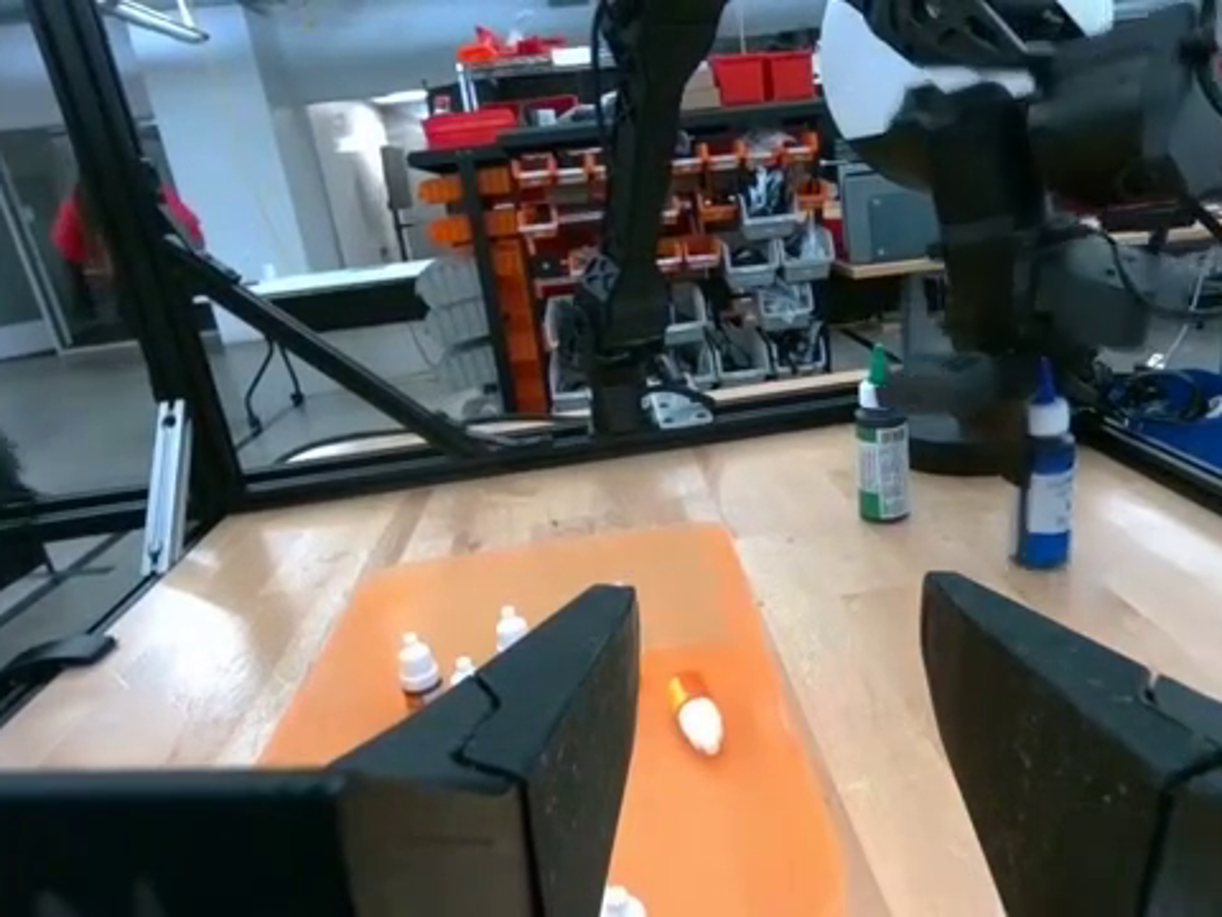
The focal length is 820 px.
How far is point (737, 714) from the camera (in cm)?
38.6
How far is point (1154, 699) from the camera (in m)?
0.069
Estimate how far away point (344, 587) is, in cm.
57.0
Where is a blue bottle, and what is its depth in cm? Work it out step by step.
Position in the image: (1045, 477)
Edges: (1041, 570), (1055, 384)
Span in the image = √((1055 - 1041)² + (570 - 384)²) = 187 px
Real span ≈ 11.1 cm
Depth = focal length × real span / span in the image = 820 × 11.1 / 187 = 48.7 cm
